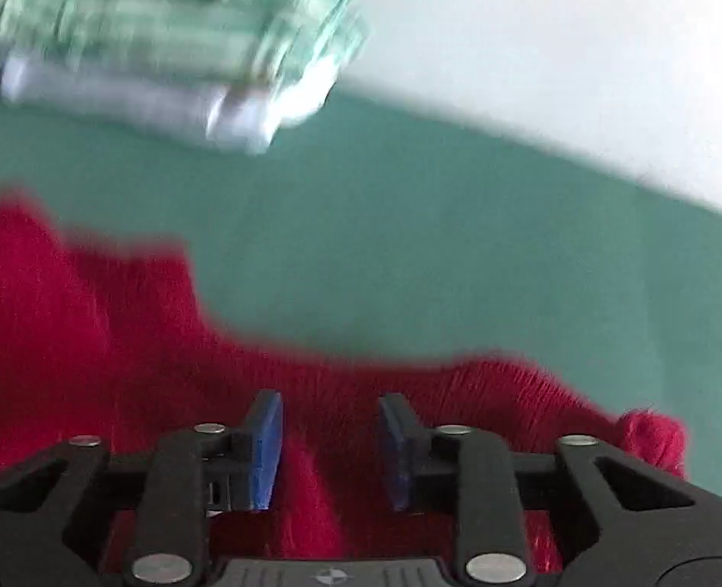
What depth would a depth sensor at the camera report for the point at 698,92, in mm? ~347 millimetres
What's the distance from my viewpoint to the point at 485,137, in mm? ~364 millimetres
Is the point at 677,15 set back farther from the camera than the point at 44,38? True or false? true
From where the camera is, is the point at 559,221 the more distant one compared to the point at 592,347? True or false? true
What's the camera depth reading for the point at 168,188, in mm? ~269 millimetres
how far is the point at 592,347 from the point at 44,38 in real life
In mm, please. ~332 millimetres
